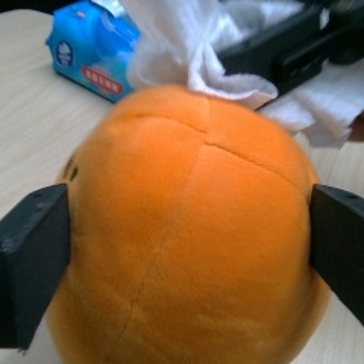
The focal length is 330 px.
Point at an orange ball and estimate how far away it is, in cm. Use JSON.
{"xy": [194, 228], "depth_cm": 7.9}
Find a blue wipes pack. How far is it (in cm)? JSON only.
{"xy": [91, 46], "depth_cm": 32.9}
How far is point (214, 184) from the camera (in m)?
0.081
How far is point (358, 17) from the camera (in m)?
0.106
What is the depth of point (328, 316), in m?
0.188
